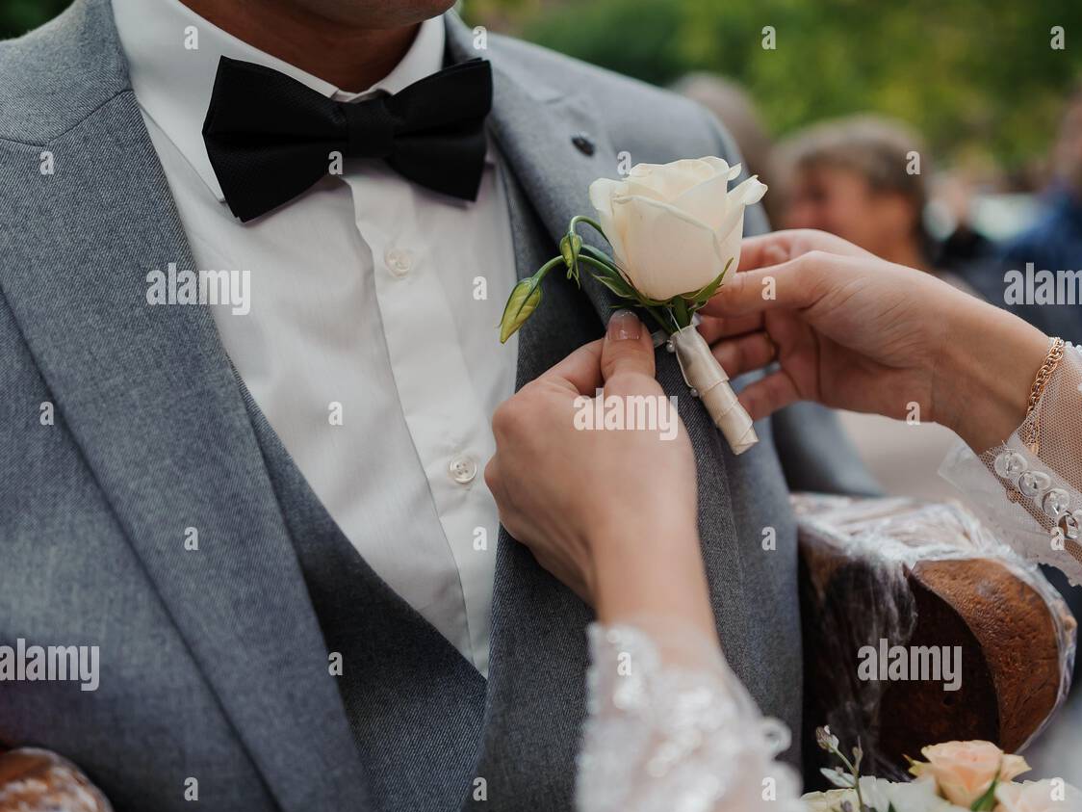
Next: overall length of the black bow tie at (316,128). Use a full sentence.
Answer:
The overall length of the black bow tie at (316,128) works out to 11.3 centimeters.
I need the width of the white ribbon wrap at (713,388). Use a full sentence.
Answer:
In reality, the white ribbon wrap at (713,388) is 1.4 centimeters wide.
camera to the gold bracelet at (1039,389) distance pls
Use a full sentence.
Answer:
The distance from the camera to the gold bracelet at (1039,389) is 71.7 centimeters.
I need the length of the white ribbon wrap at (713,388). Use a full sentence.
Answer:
In real life, the white ribbon wrap at (713,388) is about 5.4 centimeters long.
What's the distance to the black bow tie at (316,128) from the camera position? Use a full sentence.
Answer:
In this image, the depth of the black bow tie at (316,128) is roughly 68.7 centimeters.
